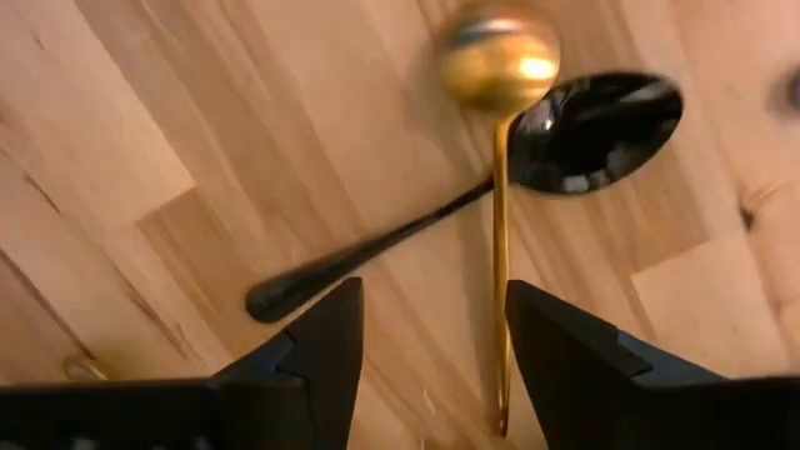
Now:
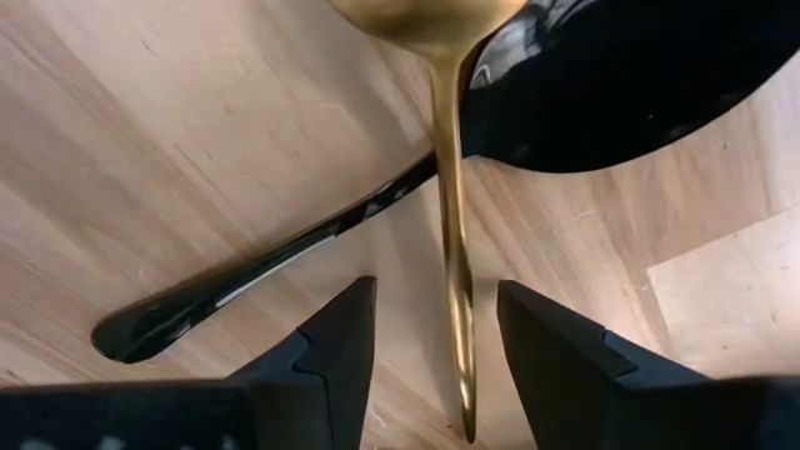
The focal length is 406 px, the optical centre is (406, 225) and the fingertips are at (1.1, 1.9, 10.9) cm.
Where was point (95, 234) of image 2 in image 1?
[278, 221]
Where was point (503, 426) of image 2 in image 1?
[529, 421]
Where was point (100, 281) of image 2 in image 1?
[267, 256]
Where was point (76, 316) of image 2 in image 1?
[241, 282]
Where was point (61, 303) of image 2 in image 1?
[237, 270]
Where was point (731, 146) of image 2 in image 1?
[671, 190]
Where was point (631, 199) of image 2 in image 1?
[612, 220]
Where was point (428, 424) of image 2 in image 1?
[470, 415]
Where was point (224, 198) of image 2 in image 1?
[359, 201]
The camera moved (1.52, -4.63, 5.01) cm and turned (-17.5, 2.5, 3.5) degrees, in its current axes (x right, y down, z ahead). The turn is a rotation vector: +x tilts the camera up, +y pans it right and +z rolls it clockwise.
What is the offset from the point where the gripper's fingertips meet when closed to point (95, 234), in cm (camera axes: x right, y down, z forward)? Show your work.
Same point in image 1: (278, 221)
Lens distortion: small
Without the rotation = (278, 221) rotated by (17.5, -2.5, -3.5) degrees = (247, 101)
Parallax in x = 247 - 95 = 152 px
Pixels from centre = 247 - 406 = -159 px
Depth = (focal length * move right - pixels from centre * move ahead) / parallax = (406 * 1.52 - (-159) * 5.01) / 152 = (617.12 - (-796.59)) / 152 = 1413.71 / 152 = 9.3 cm
Right of the camera = (x - centre x) * depth / focal length = (95 - 406) * 9.3 / 406 = -7.1 cm
Down from the camera = (y - centre y) * depth / focal length = (234 - 225) * 9.3 / 406 = 0.2 cm
From the fingertips = (right, down, depth) - fingertips = (-7.1, 0.2, 9.3) - (1.1, 1.9, 10.9) = (-8.2, -1.7, -1.6) cm
If I closed now, would that point be between the fingertips? no
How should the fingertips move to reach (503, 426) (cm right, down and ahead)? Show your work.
Same point in image 1: (529, 421)
Lens distortion: small
Without the rotation = (529, 421) rotated by (17.5, -2.5, -3.5) degrees = (507, 276)
Parallax in y = 276 - 426 = -150 px
Pixels from centre = 276 - 225 = 51 px
Depth = (focal length * move down - pixels from centre * move ahead) / parallax = (406 * (-4.63) - 51 * 5.01) / (-150) = (-1879.78 - 255.51) / (-150) = -2135.29 / (-150) = 14.2 cm
Right of the camera = (x - centre x) * depth / focal length = (503 - 406) * 14.2 / 406 = 3.4 cm
Down from the camera = (y - centre y) * depth / focal length = (426 - 225) * 14.2 / 406 = 7.0 cm
From the fingertips = (right, down, depth) - fingertips = (3.4, 7.0, 14.2) - (1.1, 1.9, 10.9) = (2.3, 5.1, 3.3) cm
If I closed now, would that point be between the fingertips? no
